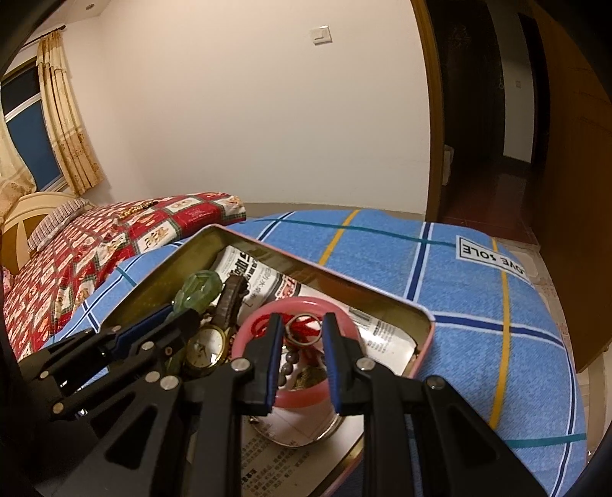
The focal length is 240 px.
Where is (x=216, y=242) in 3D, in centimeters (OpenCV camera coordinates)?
(-7.9, -1.8, 21.5)

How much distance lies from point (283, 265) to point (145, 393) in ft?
0.413

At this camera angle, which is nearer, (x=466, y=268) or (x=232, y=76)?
(x=466, y=268)

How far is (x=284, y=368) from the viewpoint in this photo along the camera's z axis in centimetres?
13.1

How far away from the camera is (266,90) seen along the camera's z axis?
3.163 feet

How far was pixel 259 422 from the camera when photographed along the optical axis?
0.375 feet

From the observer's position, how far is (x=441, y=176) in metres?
0.939

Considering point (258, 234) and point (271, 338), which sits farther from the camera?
point (258, 234)

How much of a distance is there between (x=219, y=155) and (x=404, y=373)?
157.0cm

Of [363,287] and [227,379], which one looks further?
[363,287]

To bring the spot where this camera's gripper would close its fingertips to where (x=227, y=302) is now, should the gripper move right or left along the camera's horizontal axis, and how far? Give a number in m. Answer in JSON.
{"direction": "left", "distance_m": 0.052}

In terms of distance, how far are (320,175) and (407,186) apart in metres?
0.468

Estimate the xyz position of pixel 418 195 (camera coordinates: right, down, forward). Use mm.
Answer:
(614, -336, 1060)

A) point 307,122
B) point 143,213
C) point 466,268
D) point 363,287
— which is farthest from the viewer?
point 307,122

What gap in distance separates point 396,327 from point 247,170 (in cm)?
143.3

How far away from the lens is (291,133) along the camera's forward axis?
1.102 m

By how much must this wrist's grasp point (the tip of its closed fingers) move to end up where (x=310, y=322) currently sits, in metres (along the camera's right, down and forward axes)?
(0.006, 0.001, 0.012)

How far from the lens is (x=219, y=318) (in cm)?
15.3

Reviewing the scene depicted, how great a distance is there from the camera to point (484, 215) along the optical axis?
1235mm

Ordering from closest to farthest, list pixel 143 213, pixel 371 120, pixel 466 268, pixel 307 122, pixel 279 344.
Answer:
pixel 279 344
pixel 466 268
pixel 143 213
pixel 371 120
pixel 307 122

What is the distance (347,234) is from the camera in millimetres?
215

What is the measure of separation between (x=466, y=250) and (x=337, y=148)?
1.062 meters

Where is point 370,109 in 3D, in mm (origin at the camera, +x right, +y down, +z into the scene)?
(326, -689, 867)

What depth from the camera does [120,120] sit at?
1406 mm

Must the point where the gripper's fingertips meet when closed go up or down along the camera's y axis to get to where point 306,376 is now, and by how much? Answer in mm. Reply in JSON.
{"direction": "down", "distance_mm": 34}

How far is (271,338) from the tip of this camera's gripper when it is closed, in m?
0.035

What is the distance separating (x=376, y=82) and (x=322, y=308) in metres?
1.069
